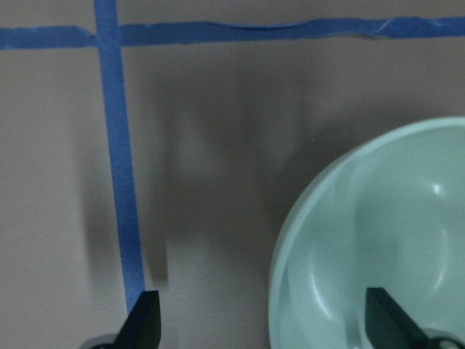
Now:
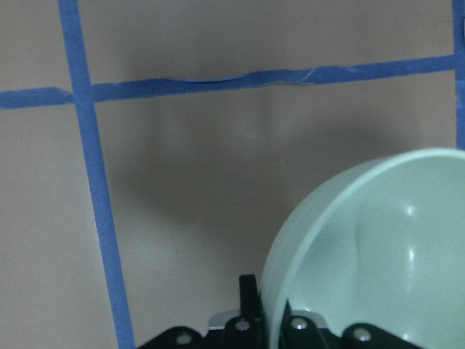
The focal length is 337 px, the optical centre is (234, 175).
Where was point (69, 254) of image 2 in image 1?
[80, 232]
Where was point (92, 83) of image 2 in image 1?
[120, 23]
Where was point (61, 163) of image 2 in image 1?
[77, 119]
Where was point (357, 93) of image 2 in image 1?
[441, 53]
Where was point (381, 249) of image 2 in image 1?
out of view
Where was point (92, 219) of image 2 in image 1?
[110, 191]
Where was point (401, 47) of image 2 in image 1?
out of view
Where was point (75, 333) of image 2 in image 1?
[81, 332]
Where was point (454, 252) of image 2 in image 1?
out of view
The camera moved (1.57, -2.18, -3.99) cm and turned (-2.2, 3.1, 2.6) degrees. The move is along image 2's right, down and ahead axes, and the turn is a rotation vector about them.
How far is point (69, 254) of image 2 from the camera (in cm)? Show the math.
Match in image 1: (80, 232)
Lens distortion: small
With the camera's turn undone = (80, 232) rotated by (2.2, -3.1, -2.6) degrees = (61, 228)
Parallax in y = 228 - 254 = -26 px
Pixels from centre = 228 - 175 = 53 px
Depth = (focal length · move down - pixels from centre · move ahead) / parallax = (337 · (-2.18) - 53 · (-3.99)) / (-26) = (-734.66 - (-211.47)) / (-26) = -523.19 / (-26) = 20.1 cm
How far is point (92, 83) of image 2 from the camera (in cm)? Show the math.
Match in image 1: (120, 23)
Lens distortion: small
With the camera's turn undone = (120, 23) rotated by (2.2, -3.1, -2.6) degrees = (90, 10)
Parallax in y = 10 - 83 = -73 px
Pixels from centre = 10 - 175 = -165 px
Depth = (focal length · move down - pixels from centre · move ahead) / parallax = (337 · (-2.18) - (-165) · (-3.99)) / (-73) = (-734.66 - 658.35) / (-73) = -1393.01 / (-73) = 19.1 cm
